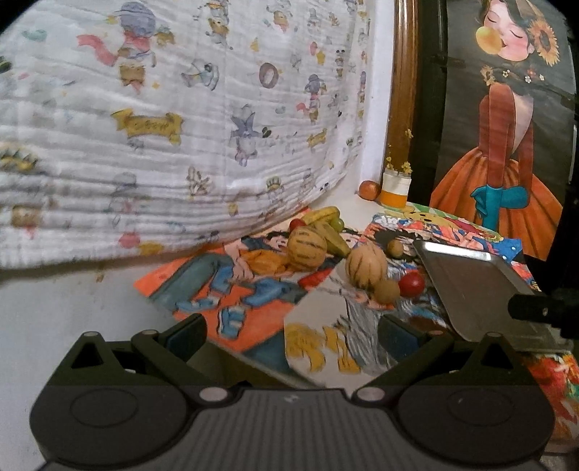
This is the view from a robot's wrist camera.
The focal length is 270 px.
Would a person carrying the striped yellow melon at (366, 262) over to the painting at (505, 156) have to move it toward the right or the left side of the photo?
right
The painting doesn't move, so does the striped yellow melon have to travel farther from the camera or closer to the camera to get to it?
farther
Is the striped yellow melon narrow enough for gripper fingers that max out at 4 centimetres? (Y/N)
N
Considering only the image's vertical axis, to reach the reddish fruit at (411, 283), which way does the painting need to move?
down
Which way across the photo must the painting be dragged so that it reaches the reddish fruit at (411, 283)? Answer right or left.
left
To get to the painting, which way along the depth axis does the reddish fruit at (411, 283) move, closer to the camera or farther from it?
farther
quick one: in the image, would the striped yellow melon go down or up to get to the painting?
up
